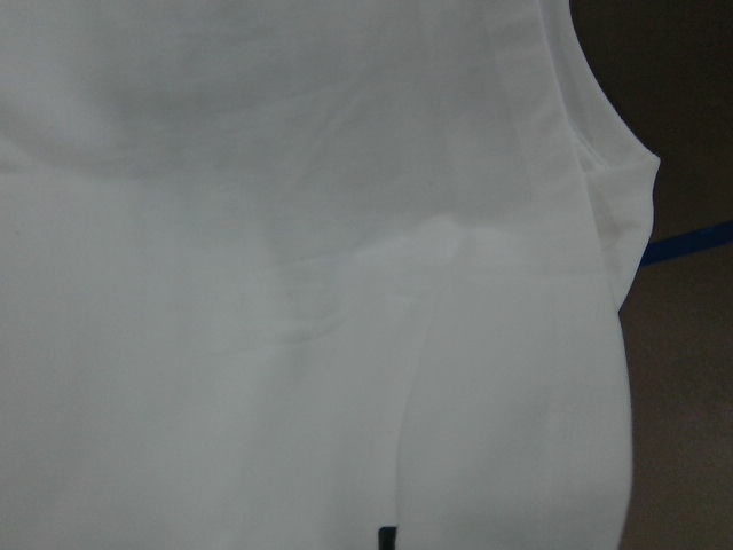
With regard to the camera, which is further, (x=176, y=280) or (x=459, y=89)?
(x=176, y=280)

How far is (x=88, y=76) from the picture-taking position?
28.7 centimetres

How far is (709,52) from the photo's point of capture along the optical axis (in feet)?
0.758

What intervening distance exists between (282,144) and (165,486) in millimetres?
184

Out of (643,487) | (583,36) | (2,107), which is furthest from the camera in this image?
(2,107)

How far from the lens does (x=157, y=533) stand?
0.254 metres

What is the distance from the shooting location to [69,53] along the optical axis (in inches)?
11.30

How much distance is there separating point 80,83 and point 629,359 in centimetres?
32.1

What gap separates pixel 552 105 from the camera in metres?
0.252

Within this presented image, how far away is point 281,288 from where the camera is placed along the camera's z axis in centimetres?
29.5

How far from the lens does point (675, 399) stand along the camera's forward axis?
259 mm

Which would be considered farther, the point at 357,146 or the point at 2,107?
the point at 2,107

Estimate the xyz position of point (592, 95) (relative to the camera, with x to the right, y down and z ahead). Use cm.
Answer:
(10.4, -8.2, 24.5)

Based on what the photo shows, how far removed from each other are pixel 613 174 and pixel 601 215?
0.020 meters

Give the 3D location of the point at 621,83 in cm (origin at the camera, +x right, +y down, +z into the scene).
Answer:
(11.5, -8.7, 24.1)

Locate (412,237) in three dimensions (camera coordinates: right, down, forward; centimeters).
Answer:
(2.4, -1.9, 27.8)

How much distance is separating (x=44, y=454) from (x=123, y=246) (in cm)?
11.6

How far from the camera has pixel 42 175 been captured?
0.990ft

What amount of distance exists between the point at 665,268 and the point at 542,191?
0.222ft

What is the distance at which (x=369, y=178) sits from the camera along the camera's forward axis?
0.274m

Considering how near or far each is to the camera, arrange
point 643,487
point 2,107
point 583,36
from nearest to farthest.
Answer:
point 583,36
point 643,487
point 2,107

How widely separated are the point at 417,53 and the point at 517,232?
0.100 meters

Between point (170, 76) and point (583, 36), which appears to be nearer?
point (583, 36)
